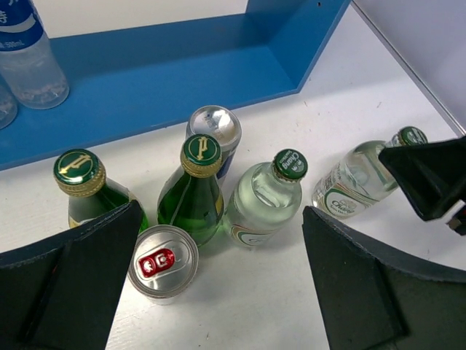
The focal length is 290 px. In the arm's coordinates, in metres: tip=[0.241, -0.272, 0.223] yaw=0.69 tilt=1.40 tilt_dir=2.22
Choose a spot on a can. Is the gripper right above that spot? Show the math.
Can: pixel (162, 270)
Going straight down, the gripper lands at: (201, 248)
Error right in the picture ≈ -0.027 m
Error up in the picture ≈ -0.017 m
Picture right, in the arm's axes = (cos(yaw), sin(yaw)) = (cos(0.69), sin(0.69)) = (0.771, 0.637)
Picture up, in the arm's axes = (-sin(yaw), cos(yaw)) = (-0.637, 0.771)
Move = error right × picture right + error up × picture up = -0.027 × (0.771, 0.637) + (-0.017) × (-0.637, 0.771) = (-0.010, -0.030) m
Target = tip + move = (0.241, -0.272) + (-0.010, -0.030) = (0.231, -0.302) m
Distance to move = √((-0.010)² + (-0.030)²) = 0.032 m
Lined up (within 0.02 m)? 0.032 ≥ 0.02, so no
